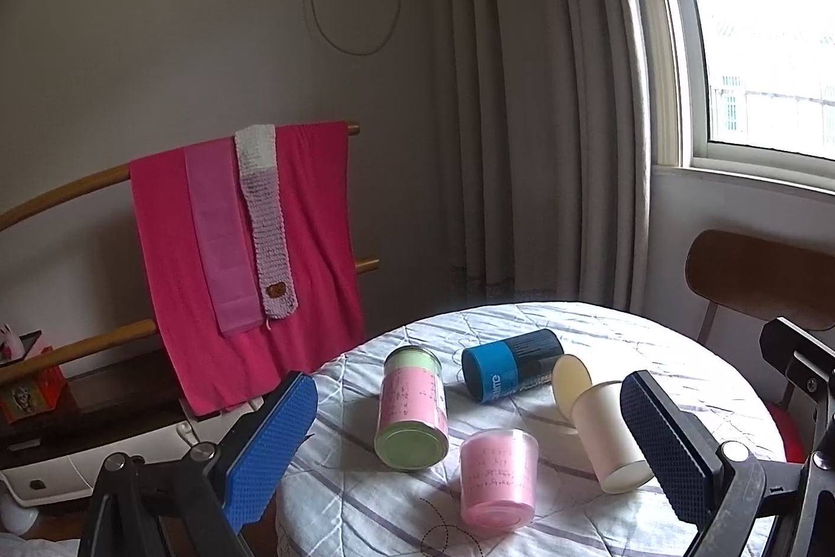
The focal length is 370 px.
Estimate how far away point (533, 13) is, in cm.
95.2
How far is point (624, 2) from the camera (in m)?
0.695
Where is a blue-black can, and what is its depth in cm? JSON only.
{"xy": [509, 365], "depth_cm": 38.6}
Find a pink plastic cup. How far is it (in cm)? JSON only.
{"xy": [498, 459], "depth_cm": 24.9}
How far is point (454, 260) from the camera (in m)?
1.598
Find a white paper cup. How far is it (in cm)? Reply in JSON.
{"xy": [621, 468], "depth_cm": 23.4}
